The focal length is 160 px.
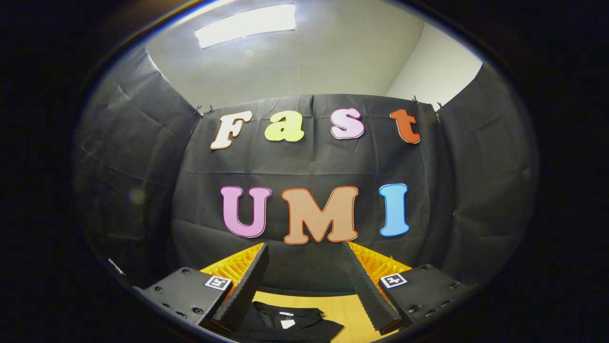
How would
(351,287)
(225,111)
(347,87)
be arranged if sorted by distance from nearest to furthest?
(351,287)
(225,111)
(347,87)

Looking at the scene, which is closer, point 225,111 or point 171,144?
point 171,144

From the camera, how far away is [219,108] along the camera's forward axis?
0.930 m

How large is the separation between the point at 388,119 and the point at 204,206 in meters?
1.196

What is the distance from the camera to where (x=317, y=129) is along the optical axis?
80.5cm

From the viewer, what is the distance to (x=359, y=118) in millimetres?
787

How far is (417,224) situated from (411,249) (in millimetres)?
146

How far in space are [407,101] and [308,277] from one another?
137.9cm

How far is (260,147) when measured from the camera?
31.68 inches

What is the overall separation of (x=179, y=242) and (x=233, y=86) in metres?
2.223

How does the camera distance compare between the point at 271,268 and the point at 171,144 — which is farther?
the point at 171,144

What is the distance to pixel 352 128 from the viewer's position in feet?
2.556

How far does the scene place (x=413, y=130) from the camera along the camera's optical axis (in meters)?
0.724

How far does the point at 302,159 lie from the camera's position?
2.511 ft

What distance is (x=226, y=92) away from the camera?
1722mm

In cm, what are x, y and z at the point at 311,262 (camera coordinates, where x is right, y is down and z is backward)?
(4.7, 39.1, -63.2)

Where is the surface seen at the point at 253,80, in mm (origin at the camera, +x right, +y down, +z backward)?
(-657, -1636, -1599)

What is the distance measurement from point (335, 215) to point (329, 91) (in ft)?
6.909

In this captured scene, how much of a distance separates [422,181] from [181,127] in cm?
158.0

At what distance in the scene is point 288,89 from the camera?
6.041 ft

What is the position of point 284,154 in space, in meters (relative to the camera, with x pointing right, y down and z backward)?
(-0.085, -0.185, -0.783)

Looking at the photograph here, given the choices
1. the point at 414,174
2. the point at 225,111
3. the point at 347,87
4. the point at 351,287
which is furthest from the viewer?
the point at 347,87
